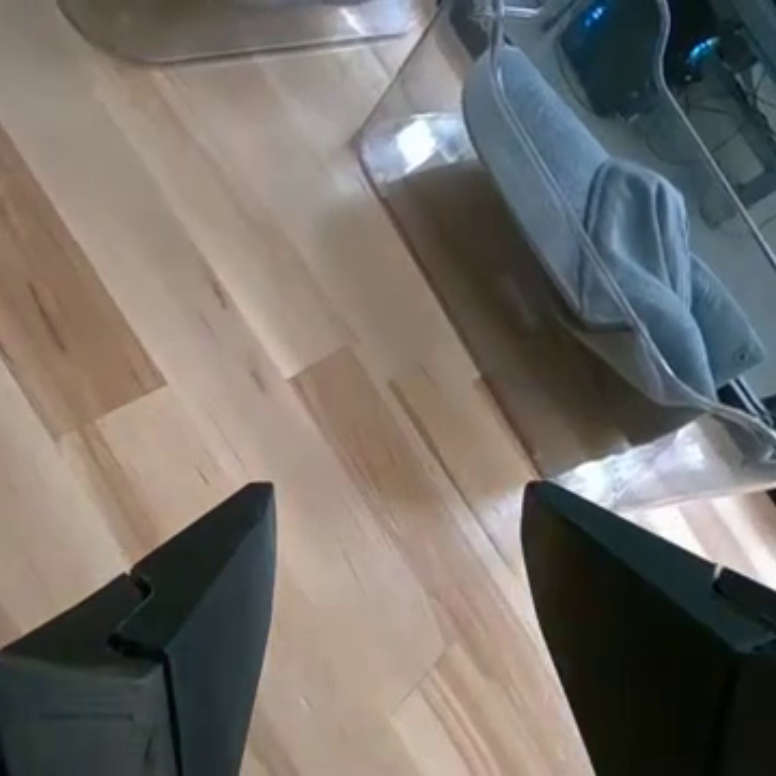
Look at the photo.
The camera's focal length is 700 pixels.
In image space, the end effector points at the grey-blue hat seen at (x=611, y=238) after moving up.
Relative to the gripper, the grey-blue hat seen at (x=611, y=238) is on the right.
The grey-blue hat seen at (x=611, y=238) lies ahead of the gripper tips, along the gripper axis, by 20.3 centimeters.
